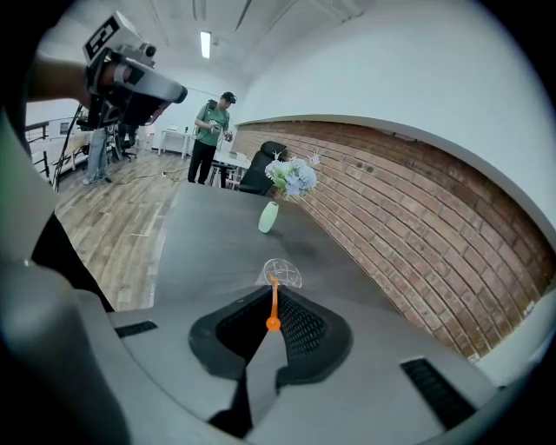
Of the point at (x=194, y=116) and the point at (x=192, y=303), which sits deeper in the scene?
The point at (x=194, y=116).
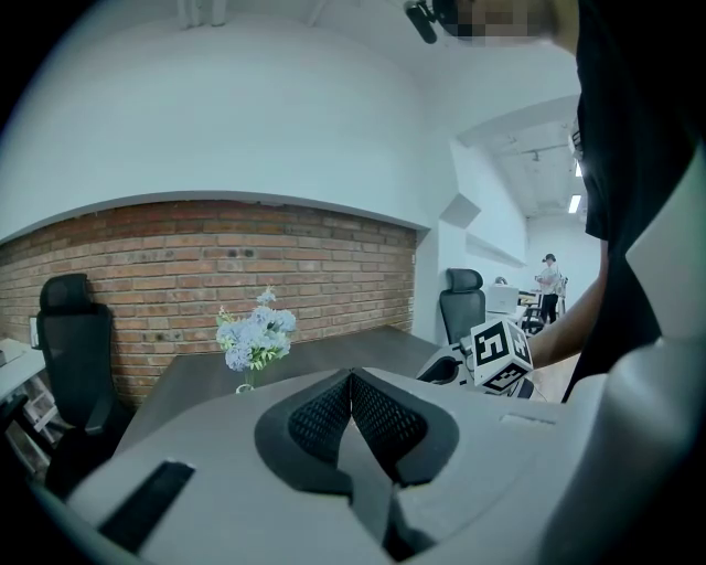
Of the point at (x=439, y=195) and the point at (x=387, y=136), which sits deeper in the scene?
The point at (x=439, y=195).
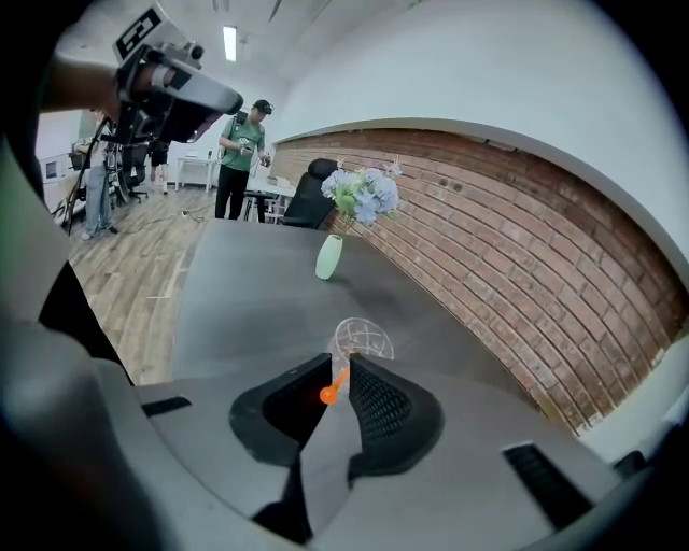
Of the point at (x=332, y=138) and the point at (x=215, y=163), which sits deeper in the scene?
The point at (x=215, y=163).
